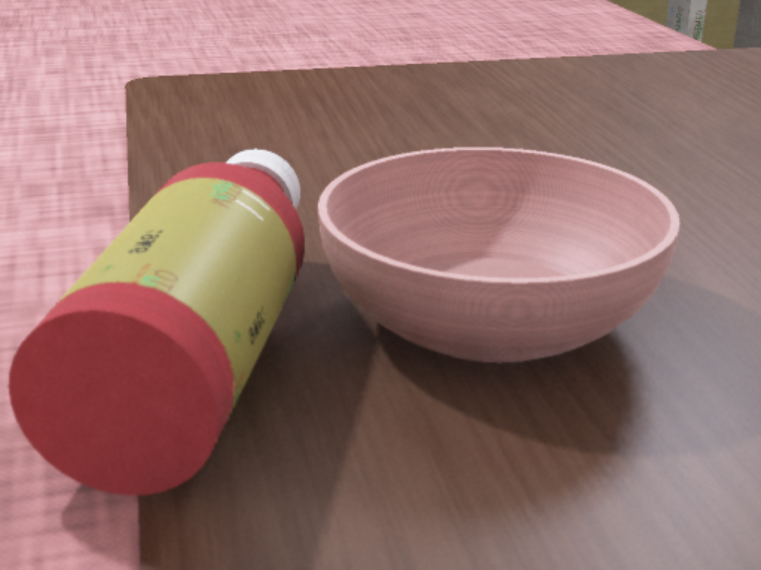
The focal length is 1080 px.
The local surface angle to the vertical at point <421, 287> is 4 deg.
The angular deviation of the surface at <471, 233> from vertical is 44 deg.
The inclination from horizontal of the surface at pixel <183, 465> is 90 deg.
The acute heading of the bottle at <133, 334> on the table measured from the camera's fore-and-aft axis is 8 deg.
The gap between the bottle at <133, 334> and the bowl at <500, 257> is 0.6 cm.
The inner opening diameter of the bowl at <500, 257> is 10.6 cm.
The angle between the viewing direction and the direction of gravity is 64 deg.
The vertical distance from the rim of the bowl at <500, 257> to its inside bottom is 3.4 cm.
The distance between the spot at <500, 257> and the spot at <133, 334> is 17.0 cm.
